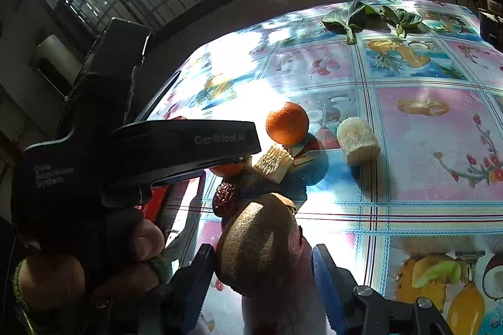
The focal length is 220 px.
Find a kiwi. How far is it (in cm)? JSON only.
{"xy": [259, 246], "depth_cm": 10.7}
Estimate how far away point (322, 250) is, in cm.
10.7
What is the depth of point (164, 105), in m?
0.416
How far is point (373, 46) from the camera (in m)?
0.218
